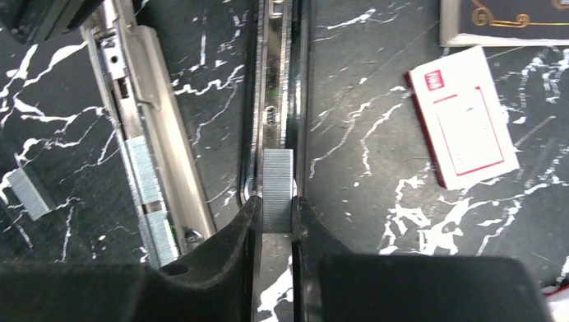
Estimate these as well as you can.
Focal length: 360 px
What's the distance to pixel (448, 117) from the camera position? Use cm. 18.6 cm
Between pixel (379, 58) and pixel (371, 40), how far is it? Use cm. 1.1 cm
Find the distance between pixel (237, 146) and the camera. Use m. 0.211 m
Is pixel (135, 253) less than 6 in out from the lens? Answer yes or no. no
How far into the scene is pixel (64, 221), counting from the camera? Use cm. 22.8 cm
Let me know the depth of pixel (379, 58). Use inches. 7.8 in
